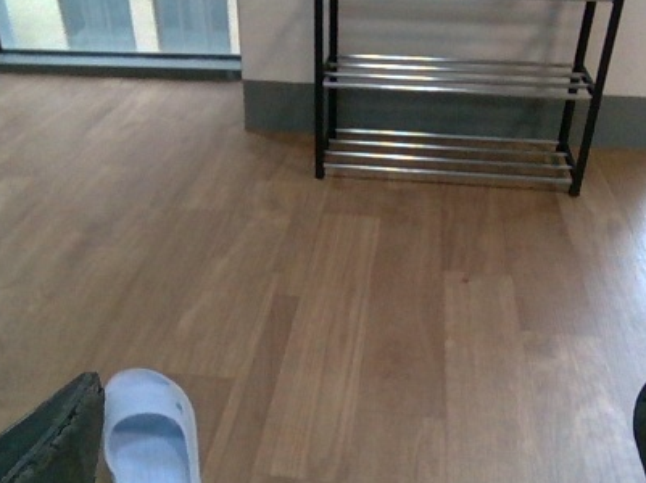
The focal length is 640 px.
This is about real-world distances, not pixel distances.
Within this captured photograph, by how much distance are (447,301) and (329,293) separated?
0.175 metres

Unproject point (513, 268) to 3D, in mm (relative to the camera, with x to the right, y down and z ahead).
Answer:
(305, 43, 1031)

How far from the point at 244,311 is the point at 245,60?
68.9 centimetres

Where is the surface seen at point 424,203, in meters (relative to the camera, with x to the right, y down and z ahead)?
(0.193, -0.072, 1.226)

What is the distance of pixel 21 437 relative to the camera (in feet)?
0.262

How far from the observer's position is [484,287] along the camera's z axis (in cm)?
98.4

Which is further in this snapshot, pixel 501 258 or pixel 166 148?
pixel 166 148

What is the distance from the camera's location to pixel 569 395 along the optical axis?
78.9 cm

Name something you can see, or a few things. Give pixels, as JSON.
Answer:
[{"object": "shoe rack", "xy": [455, 70]}]

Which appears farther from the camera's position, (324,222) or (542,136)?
(542,136)

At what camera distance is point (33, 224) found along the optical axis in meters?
1.140

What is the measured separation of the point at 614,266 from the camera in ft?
3.397

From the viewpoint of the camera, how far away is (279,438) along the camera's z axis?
731mm

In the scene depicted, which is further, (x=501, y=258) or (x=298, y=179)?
(x=298, y=179)

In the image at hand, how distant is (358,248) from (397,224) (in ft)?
0.355

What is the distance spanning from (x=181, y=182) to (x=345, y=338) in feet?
1.884

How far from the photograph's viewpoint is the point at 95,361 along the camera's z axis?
838 millimetres

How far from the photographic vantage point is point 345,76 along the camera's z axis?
52.57 inches
